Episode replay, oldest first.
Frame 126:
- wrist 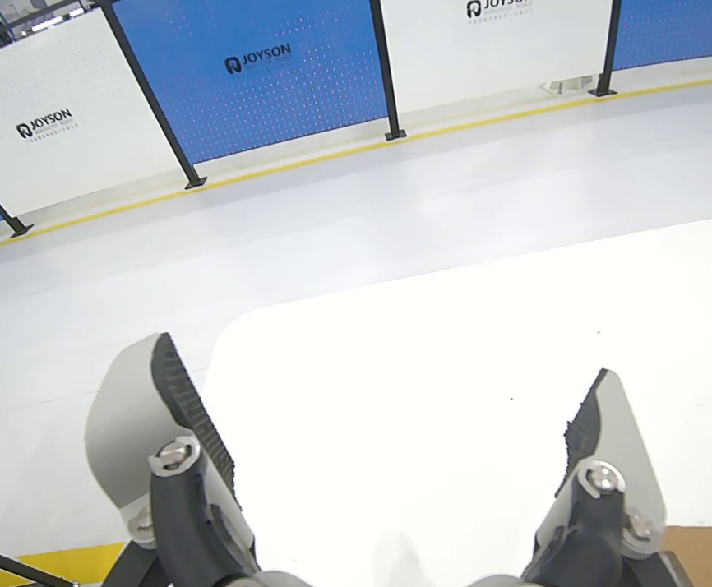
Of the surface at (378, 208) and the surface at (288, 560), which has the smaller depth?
The surface at (288, 560) is nearer.

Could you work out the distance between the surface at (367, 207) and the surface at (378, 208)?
Around 0.07 m, point to point.

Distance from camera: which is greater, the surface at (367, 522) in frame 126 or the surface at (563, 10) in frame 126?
That's the surface at (563, 10) in frame 126.

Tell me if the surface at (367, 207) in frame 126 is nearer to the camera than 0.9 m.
no

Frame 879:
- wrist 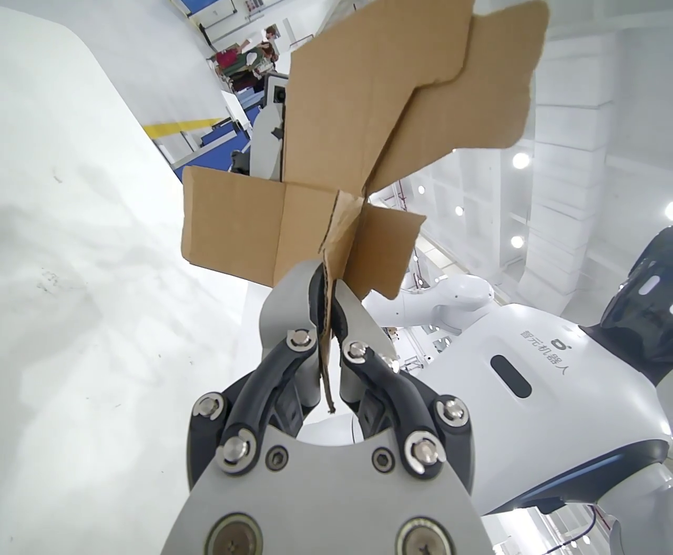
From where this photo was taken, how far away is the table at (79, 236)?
Roughly 0.27 m from the viewpoint.

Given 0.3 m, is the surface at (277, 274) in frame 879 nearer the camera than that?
yes

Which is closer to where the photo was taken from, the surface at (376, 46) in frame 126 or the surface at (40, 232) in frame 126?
The surface at (376, 46) in frame 126, I think.

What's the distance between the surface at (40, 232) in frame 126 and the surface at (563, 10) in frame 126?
Looks like 3.71 m.

